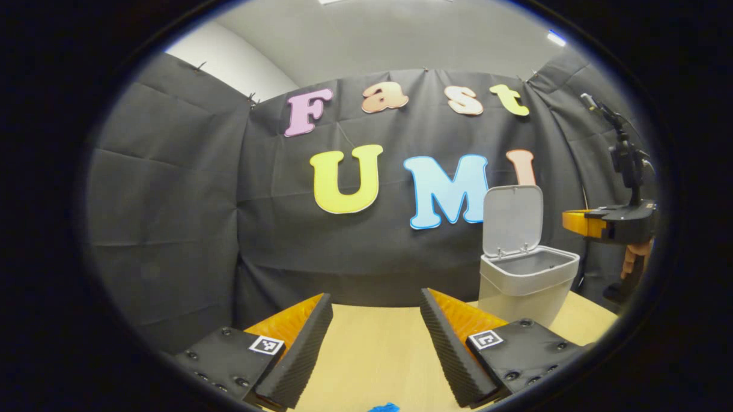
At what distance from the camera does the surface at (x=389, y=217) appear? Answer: About 739 mm
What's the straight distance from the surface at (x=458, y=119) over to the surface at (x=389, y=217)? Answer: About 579 mm
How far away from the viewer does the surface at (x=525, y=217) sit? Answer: About 406 mm
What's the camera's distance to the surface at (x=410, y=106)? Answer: About 760 mm
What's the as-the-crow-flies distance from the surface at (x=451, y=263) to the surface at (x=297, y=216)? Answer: About 701 mm
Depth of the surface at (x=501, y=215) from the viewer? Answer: About 421 mm
